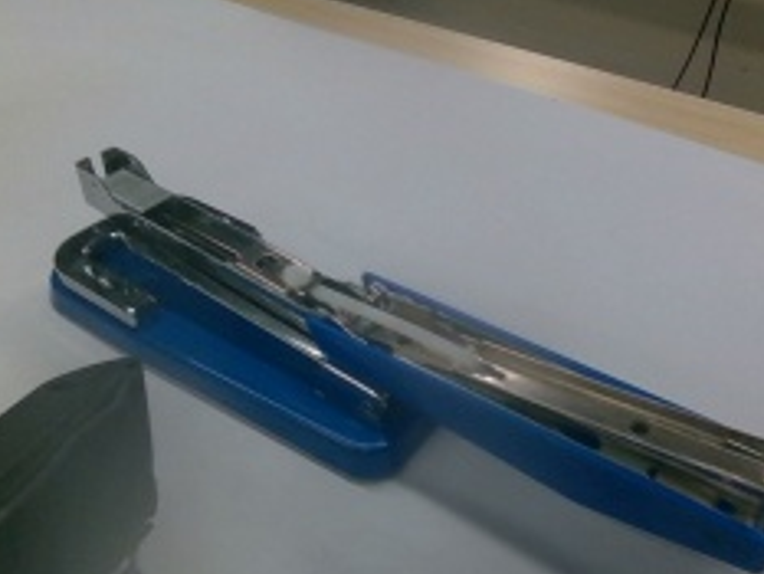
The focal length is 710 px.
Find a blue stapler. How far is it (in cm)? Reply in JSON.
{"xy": [352, 362], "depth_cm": 17.6}
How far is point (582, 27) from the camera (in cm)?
136.0
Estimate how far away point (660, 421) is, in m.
0.144
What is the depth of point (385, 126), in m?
0.320
